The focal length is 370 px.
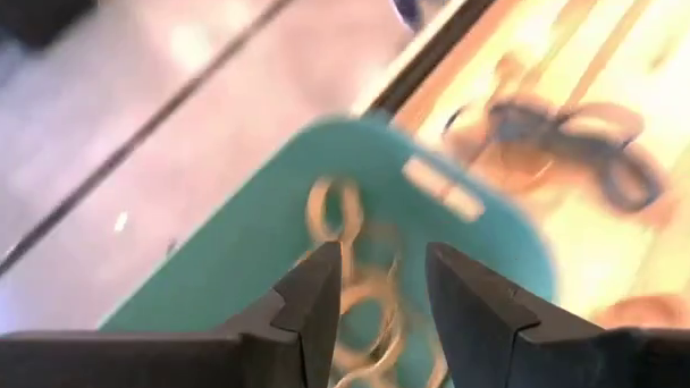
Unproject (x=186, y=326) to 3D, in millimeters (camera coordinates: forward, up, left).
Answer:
(273, -98, 117)

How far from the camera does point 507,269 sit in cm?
23.4

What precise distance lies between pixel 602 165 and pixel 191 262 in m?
0.341

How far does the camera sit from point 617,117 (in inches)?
12.99

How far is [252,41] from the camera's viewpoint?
1811 mm

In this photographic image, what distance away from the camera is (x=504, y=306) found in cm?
6.5

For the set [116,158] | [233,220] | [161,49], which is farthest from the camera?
[161,49]

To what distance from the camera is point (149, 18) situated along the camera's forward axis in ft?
6.790

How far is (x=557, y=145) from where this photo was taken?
32.7 centimetres

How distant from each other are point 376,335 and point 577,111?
0.277 m

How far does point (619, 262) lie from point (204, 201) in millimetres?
1417

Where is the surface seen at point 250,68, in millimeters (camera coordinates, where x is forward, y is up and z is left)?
(1730, 587, 443)

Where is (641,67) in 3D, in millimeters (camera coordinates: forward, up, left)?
(346, 123, -288)

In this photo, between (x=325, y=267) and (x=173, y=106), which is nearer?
(x=325, y=267)

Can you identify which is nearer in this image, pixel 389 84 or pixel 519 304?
pixel 519 304

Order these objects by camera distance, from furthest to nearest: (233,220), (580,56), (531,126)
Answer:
1. (580,56)
2. (531,126)
3. (233,220)

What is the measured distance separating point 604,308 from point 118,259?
1599mm

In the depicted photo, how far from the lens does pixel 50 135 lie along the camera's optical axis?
181.4cm

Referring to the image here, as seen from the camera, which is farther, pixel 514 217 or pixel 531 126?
pixel 531 126

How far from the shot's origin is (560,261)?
290 millimetres

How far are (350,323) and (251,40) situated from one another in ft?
5.933

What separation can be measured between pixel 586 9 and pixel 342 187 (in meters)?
0.341

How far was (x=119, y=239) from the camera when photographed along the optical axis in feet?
4.846
